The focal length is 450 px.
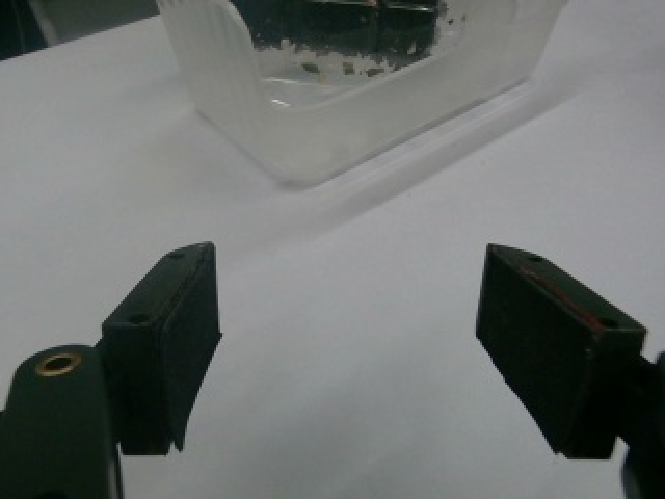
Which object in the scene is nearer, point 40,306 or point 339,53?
point 40,306

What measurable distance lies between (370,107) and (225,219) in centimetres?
9.2

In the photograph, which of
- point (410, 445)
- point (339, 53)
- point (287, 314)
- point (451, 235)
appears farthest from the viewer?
point (339, 53)

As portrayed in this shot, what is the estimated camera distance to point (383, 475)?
14.4 cm

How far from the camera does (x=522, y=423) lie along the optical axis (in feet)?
0.52

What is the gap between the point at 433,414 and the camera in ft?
0.52

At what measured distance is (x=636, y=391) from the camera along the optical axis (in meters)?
0.07

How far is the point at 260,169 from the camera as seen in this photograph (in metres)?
0.25

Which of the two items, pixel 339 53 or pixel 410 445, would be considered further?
pixel 339 53

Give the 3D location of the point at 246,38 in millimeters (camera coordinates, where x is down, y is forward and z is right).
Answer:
(-85, 179, -35)

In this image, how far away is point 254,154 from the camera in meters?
0.24

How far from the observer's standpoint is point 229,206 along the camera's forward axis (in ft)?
0.76

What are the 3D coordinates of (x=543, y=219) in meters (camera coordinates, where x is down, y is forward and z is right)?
(-0.015, 0.227, 0.103)

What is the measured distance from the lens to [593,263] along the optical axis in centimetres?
20.8

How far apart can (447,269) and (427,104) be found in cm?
10.6

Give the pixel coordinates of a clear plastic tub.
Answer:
(281, 115)

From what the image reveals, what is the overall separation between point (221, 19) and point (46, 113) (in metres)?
0.18

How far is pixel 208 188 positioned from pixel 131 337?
18.5 centimetres
